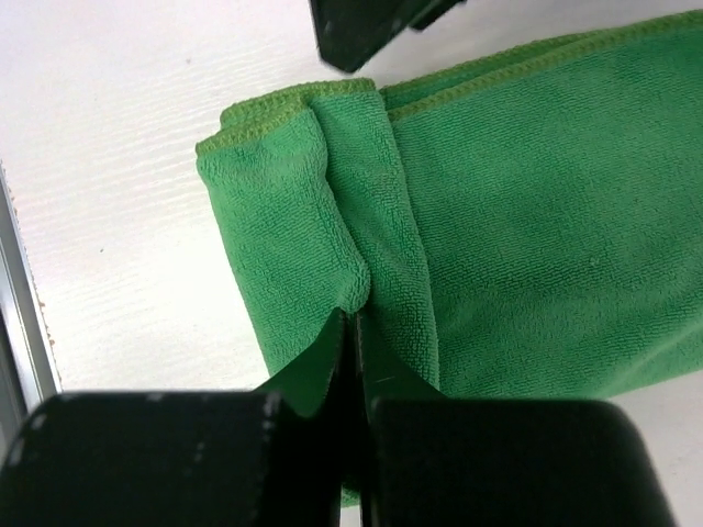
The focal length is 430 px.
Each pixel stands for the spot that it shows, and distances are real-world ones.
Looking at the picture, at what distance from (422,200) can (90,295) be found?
6.22 inches

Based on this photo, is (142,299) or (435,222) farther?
(142,299)

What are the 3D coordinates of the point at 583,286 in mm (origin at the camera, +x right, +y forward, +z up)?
(89, 167, -8)

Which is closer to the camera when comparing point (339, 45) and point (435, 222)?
point (339, 45)

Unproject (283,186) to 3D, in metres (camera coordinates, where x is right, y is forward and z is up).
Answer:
(-0.026, 0.152, 0.028)

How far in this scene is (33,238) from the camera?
0.657 feet

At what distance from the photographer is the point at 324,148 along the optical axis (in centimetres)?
15.6

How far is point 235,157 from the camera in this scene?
0.159 meters

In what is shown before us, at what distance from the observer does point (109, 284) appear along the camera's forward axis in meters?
0.198

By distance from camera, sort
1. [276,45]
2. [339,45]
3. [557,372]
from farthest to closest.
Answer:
[276,45] → [557,372] → [339,45]

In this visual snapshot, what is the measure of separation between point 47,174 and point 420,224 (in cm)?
17.5

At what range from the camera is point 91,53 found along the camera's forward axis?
0.197 metres

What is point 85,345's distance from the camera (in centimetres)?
19.9

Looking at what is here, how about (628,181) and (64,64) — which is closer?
(628,181)

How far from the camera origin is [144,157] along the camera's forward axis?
0.196m

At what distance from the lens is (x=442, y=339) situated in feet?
0.548

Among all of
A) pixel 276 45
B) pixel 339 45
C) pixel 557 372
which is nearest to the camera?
pixel 339 45

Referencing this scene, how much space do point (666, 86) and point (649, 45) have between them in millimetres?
18

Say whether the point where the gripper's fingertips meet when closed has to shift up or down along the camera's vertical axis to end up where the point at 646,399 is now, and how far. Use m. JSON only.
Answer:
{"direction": "down", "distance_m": 0.040}

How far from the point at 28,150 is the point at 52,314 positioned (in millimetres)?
78

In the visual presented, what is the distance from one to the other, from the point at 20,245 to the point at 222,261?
10.2 centimetres

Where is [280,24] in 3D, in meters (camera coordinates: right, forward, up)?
(-0.034, 0.191, 0.109)

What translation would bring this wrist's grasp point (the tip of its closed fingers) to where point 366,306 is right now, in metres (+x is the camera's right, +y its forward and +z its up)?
(0.005, 0.000, 0.003)

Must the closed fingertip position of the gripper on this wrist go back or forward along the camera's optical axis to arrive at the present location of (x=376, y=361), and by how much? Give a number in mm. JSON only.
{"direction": "back", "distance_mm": 52}

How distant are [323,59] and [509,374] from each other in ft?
0.431

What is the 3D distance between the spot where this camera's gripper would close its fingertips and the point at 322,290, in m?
0.014

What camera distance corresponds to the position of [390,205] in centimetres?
15.6
